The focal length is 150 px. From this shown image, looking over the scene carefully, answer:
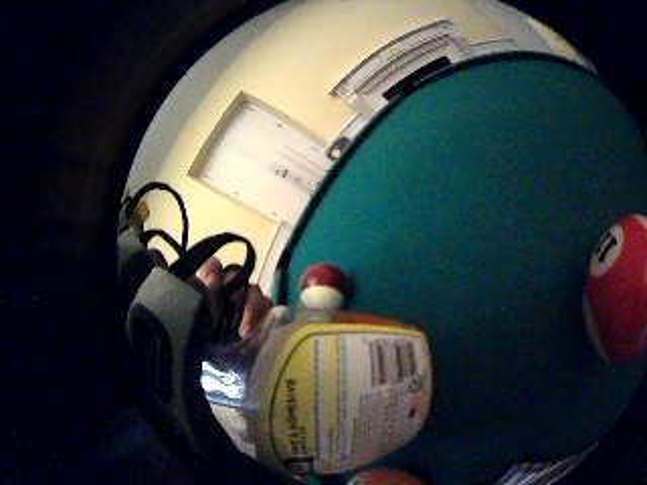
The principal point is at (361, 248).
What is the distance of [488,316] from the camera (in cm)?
7.1

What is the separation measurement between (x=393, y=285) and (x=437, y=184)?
12.3cm

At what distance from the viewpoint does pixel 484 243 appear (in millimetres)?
93

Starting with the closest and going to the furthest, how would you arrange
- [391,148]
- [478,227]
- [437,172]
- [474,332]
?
[474,332] → [478,227] → [437,172] → [391,148]

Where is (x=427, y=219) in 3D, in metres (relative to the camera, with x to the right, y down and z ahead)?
(0.067, -0.029, 0.148)

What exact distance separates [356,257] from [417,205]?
108 millimetres

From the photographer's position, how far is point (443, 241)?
12.2 centimetres

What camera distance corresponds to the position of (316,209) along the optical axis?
649 millimetres

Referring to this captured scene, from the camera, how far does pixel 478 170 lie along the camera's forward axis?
117mm

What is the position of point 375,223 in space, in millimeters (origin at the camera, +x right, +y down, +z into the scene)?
(19, -36, 223)

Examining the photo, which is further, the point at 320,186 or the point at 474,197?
the point at 320,186

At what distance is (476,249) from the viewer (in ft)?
0.315

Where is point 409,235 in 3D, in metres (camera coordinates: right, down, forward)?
(0.050, -0.013, 0.159)

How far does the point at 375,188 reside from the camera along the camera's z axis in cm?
27.9

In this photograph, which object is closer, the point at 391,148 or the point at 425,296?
the point at 425,296

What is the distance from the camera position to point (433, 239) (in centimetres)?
13.1

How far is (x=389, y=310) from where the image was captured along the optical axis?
0.134 meters

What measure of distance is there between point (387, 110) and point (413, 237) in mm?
766

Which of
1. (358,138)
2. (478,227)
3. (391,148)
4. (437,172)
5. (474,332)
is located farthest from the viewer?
(358,138)

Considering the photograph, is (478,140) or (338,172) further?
(338,172)

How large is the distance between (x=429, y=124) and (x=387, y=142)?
0.150 metres

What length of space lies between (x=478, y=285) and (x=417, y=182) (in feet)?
0.496

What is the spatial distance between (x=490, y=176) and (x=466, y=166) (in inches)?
1.42
